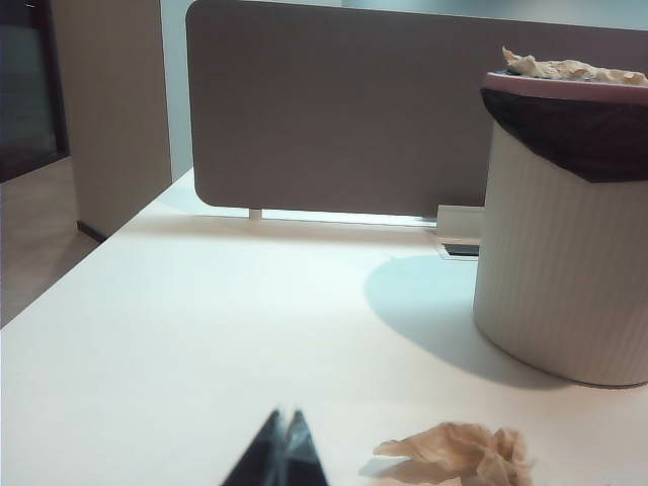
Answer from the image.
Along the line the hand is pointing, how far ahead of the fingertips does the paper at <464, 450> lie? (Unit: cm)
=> 14.1 cm
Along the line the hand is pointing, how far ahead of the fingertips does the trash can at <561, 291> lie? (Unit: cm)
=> 26.9 cm
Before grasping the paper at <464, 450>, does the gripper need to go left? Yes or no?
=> No
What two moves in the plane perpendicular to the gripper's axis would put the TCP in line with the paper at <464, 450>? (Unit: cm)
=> 9.6 cm to the right, 19.3 cm down
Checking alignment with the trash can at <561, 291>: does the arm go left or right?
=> Right
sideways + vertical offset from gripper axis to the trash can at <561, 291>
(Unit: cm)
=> 20.5 cm to the right, 15.1 cm down
